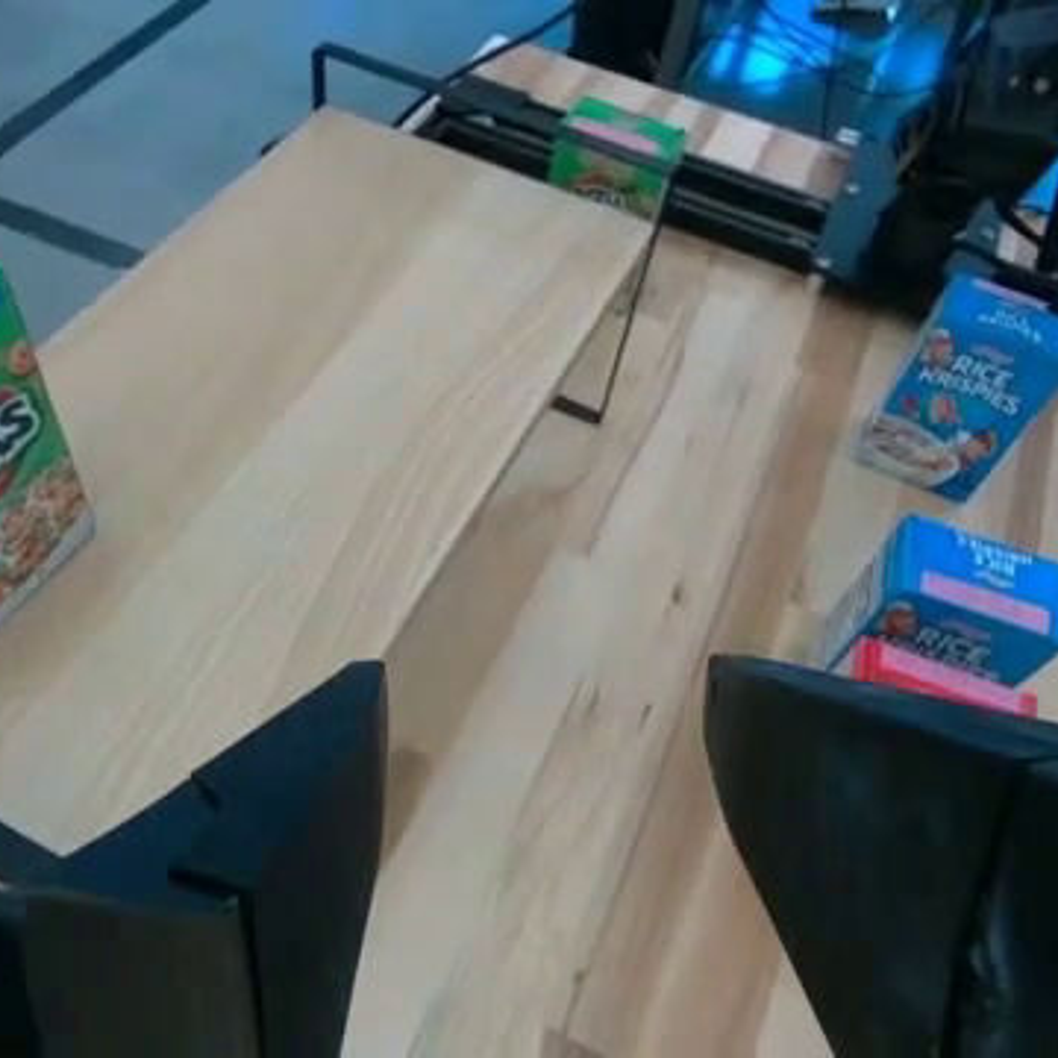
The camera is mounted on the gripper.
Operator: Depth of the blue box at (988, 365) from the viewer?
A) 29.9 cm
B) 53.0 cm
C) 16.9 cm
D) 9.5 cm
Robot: B)
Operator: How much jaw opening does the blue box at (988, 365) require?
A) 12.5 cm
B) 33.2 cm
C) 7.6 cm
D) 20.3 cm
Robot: C)
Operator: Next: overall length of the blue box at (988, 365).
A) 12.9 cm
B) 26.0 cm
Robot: A)
